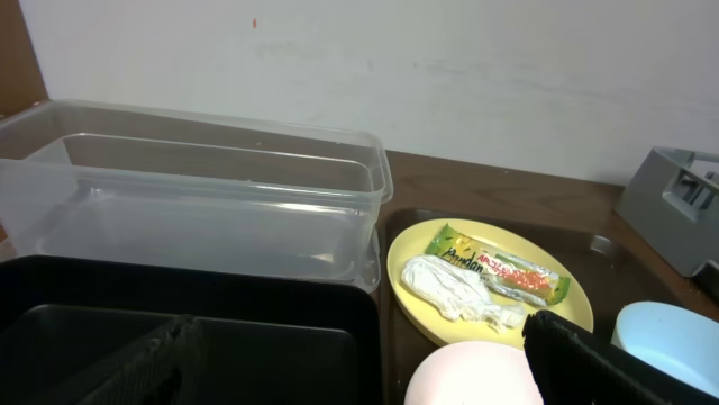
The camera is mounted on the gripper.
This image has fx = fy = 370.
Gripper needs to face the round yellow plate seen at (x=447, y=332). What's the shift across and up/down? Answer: Jog 7.0 cm right and 15.4 cm down.
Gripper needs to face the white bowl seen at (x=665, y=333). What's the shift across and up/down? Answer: Jog 24.9 cm right and 15.4 cm down.
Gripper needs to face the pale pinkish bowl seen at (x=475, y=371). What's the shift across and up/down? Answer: Jog 7.6 cm right and 13.5 cm down.
